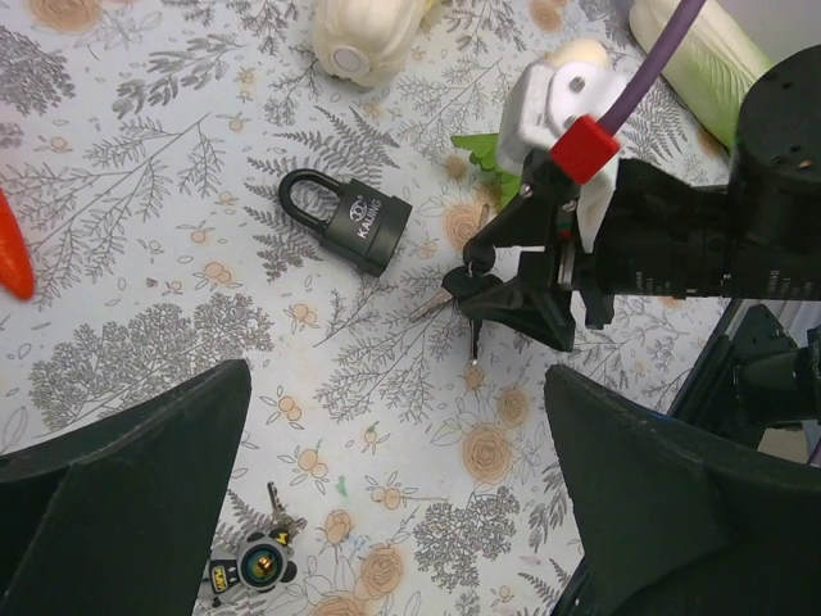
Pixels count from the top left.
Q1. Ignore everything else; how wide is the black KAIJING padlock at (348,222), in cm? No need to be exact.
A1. The breadth of the black KAIJING padlock at (348,222) is about 5 centimetres.

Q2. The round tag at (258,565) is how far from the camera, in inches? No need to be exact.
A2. From the lens, the round tag at (258,565) is about 10 inches away.

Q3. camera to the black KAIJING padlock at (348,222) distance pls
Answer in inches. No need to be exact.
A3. Seen from the camera, the black KAIJING padlock at (348,222) lies at a depth of 13 inches.

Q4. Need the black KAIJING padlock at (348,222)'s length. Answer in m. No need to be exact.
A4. The longest visible dimension of the black KAIJING padlock at (348,222) is 0.09 metres.

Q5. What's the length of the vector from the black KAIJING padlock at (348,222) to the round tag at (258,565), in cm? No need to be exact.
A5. Measured point to point, the black KAIJING padlock at (348,222) and the round tag at (258,565) are 21 centimetres apart.

